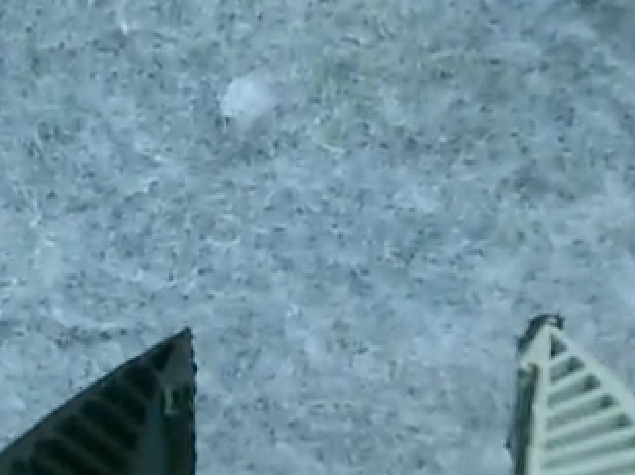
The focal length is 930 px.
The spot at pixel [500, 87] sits 5 inches from the camera.
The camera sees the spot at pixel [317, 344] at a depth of 6 inches.
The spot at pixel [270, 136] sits 5 inches from the camera.
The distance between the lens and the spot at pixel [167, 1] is 5 inches.
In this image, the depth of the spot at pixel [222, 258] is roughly 6 inches.
